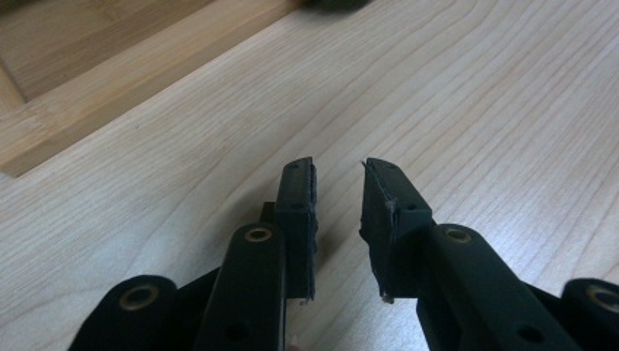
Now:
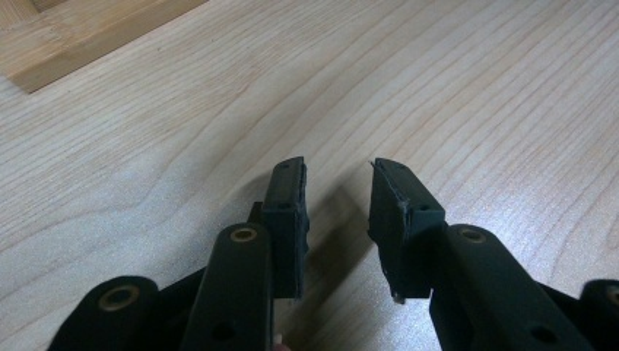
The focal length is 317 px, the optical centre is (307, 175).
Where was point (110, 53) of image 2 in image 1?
[92, 133]
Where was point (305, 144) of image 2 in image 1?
hidden
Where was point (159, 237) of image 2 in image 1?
hidden
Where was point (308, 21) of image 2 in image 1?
[277, 91]
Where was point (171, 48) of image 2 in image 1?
[149, 126]
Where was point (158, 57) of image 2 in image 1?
[137, 135]
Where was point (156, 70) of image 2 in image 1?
[135, 148]
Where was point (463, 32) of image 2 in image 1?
[421, 95]
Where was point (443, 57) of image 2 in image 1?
[403, 120]
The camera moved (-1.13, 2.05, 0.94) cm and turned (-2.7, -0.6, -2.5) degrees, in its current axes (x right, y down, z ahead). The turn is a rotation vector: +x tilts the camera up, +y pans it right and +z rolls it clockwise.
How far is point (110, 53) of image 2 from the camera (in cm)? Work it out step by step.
In image 1: (92, 133)
Lens distortion: small
Corrected for the turn = (92, 133) rotated by (2.7, 0.6, 2.5) degrees = (97, 109)
Disparity in y = 109 - 53 = 56 px
Pixels from centre = 109 - 175 = -66 px
Depth = (focal length * move down - pixels from centre * move ahead) / disparity = (317 * 2.05 - (-66) * 0.94) / 56 = (649.85 - (-62.04)) / 56 = 711.89 / 56 = 12.7 cm
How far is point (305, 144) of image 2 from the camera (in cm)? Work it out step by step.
In image 1: hidden, so can't triangulate
Depth by eye: about 11.9 cm
